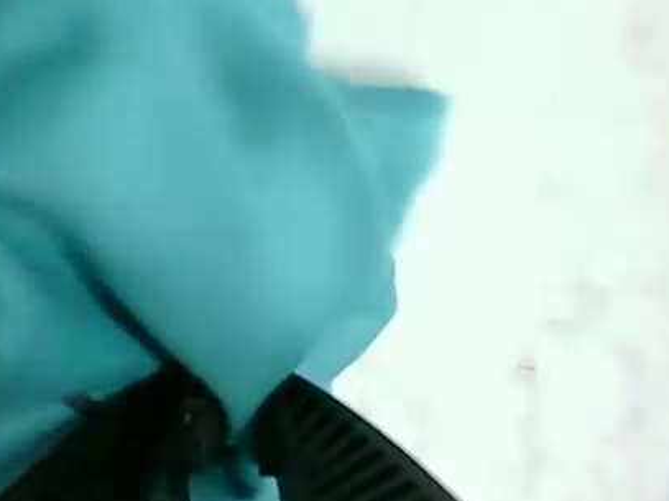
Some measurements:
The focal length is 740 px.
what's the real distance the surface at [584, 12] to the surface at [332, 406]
110 mm
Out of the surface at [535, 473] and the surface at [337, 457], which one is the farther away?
the surface at [535, 473]
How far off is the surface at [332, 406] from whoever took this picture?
120 mm
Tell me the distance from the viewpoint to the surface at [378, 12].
169 mm
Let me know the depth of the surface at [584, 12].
174 mm
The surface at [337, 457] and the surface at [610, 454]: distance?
118 mm
